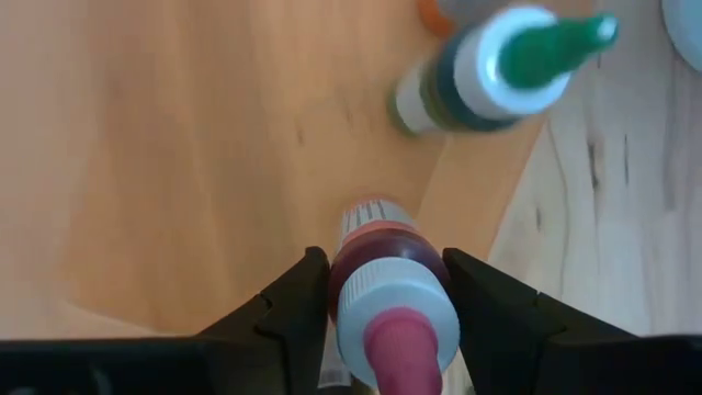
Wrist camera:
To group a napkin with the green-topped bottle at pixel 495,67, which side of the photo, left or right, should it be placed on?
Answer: Right.
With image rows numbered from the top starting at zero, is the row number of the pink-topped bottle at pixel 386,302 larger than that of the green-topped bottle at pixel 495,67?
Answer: Yes.
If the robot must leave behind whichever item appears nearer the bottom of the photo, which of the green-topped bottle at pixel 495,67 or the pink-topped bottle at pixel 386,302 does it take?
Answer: The green-topped bottle.
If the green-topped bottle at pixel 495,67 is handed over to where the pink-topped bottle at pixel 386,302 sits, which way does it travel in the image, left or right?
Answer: Left.
